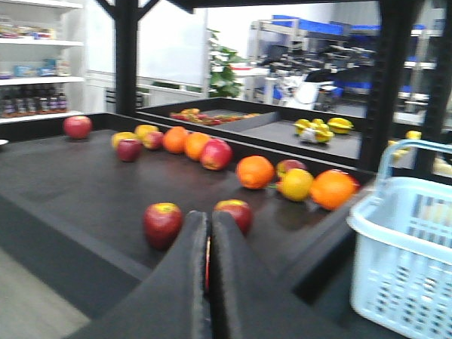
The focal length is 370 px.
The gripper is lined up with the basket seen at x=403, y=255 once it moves 0.244 meters right and 0.222 meters down.
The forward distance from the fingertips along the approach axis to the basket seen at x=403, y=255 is 0.284 meters.
